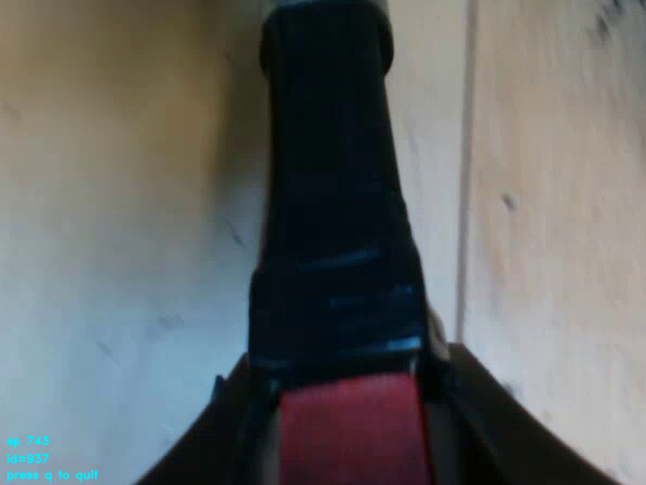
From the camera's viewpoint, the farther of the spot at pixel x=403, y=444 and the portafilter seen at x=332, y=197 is the portafilter seen at x=332, y=197.
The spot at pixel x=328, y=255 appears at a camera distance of 11.2 centimeters.
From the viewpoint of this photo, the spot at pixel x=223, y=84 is 26.3 centimeters away.
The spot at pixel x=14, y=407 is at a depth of 21.6 centimeters.
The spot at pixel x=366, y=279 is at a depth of 10.8 centimeters.
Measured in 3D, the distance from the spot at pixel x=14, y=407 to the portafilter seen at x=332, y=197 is 15.4 centimeters.
